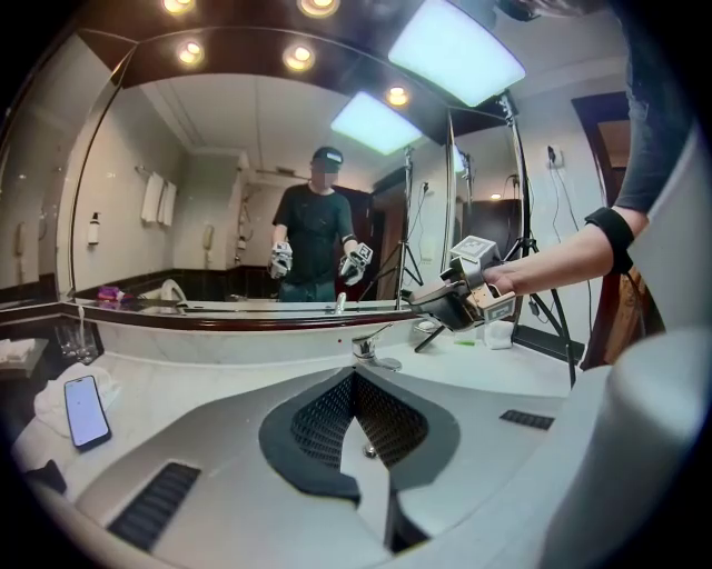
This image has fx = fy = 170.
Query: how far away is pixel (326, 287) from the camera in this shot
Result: 1.150 m.
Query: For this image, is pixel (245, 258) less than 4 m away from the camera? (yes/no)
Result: Yes.
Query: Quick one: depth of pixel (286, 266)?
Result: 0.778 m.
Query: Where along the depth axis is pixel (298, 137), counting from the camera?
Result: 1.222 m.
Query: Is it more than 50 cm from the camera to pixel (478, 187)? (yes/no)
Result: Yes.
